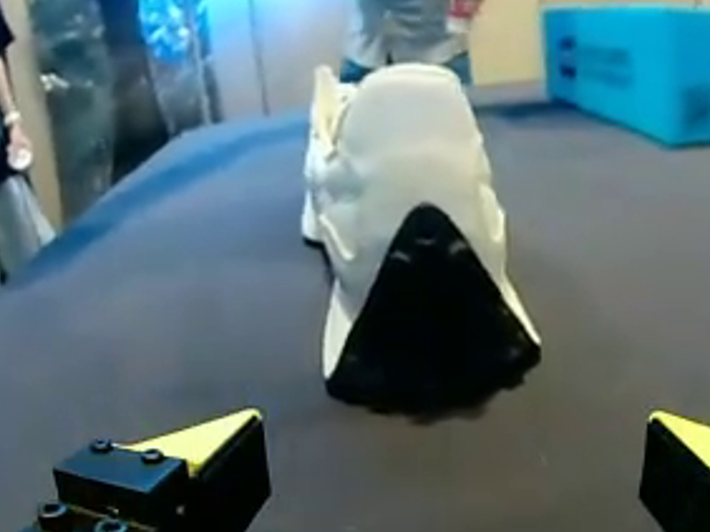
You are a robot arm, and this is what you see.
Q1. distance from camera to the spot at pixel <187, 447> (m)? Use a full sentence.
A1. The camera sees the spot at pixel <187, 447> at a depth of 0.098 meters.

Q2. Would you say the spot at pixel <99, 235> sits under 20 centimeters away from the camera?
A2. no

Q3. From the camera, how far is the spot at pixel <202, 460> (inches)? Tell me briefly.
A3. The depth of the spot at pixel <202, 460> is 3.7 inches.

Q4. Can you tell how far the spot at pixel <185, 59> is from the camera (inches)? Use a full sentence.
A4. The spot at pixel <185, 59> lies at roughly 81.1 inches from the camera.

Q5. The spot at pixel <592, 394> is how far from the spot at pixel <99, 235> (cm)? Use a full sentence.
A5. In the real scene, the spot at pixel <99, 235> and the spot at pixel <592, 394> are separated by 45.8 centimeters, point to point.

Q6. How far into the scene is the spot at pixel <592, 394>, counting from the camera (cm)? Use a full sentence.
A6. The spot at pixel <592, 394> has a depth from the camera of 18.7 centimeters.

